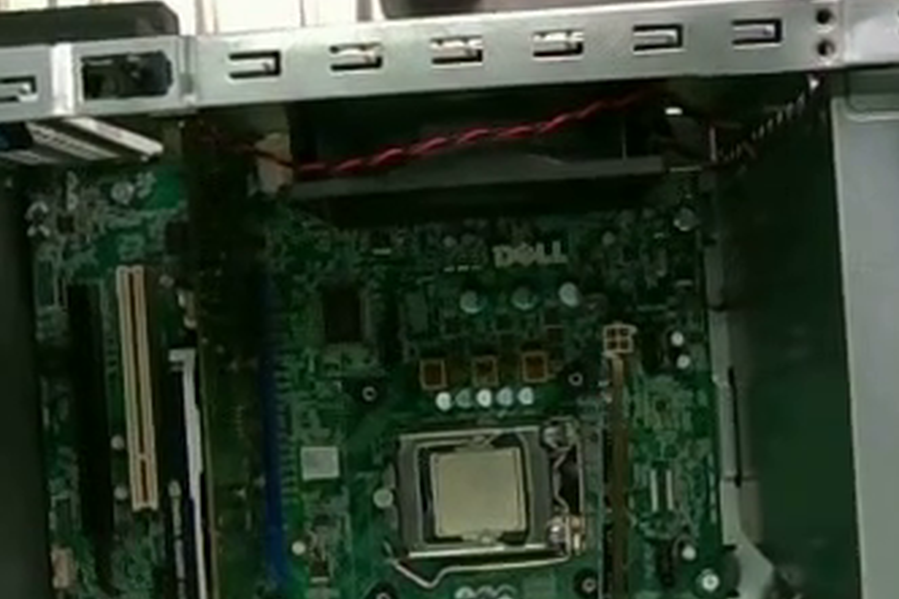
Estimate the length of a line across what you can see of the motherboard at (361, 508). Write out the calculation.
Physical span ≈ 24.1 cm
Edge pixels: (50, 521), (716, 495)
Apparent span = √((716 - 50)² + (521 - 495)²) = 667 px
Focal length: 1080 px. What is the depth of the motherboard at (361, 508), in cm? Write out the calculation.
Distance = focal length · physical span / apparent span = 1080 · 24.1 / 667 = 39.0 cm
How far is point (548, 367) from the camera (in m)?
0.387
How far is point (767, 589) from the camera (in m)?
0.399
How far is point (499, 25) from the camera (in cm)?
23.3
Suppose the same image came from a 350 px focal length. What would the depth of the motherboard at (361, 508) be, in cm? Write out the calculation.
Distance = focal length · physical span / apparent span = 350 · 24.1 / 667 = 12.6 cm
